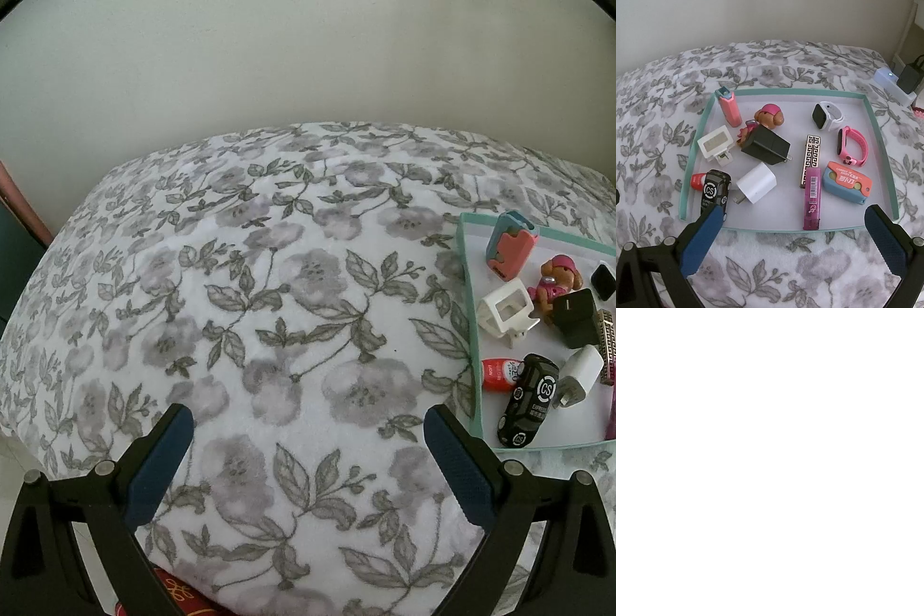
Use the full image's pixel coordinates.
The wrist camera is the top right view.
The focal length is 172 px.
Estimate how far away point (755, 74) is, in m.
0.35
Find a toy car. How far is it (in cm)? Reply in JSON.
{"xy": [714, 191], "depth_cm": 18.3}
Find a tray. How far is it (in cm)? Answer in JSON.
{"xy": [845, 174], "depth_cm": 22.0}
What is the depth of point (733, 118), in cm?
25.8
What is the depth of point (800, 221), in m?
0.21
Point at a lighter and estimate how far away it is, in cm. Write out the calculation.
Location: (812, 199)
Endpoints: (810, 230), (814, 167)
Span in the image = √((814 - 810)² + (230 - 167)²) = 63 px
Actual span ≈ 7.9 cm
Distance from the camera = focal length × actual span / span in the image = 172 × 7.9 / 63 = 21.6 cm
